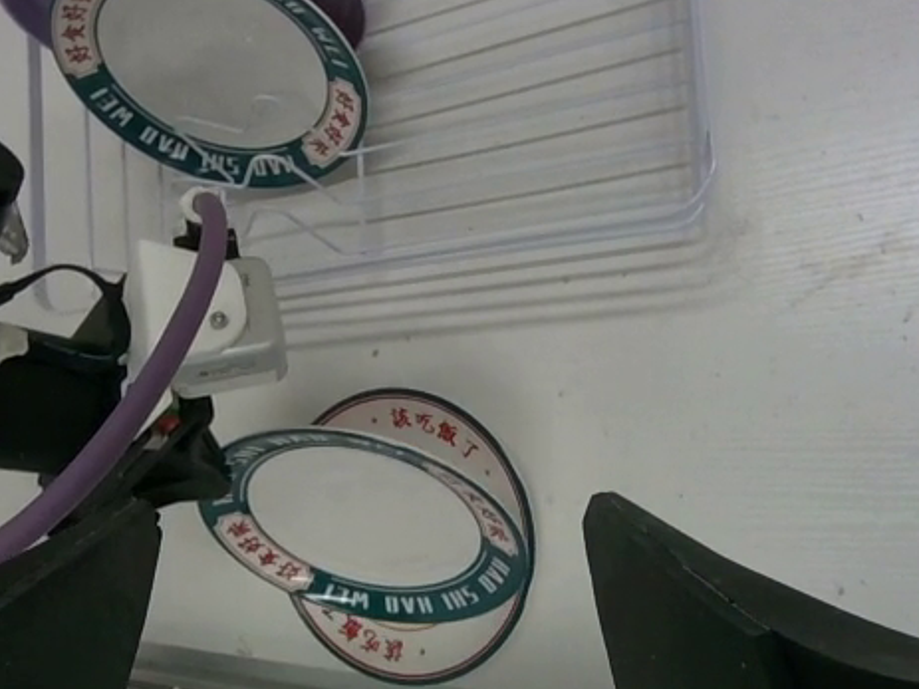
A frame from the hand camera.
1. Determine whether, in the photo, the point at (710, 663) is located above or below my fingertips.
below
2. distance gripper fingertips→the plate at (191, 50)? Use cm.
~37.6 cm
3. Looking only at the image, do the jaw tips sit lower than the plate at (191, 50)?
yes
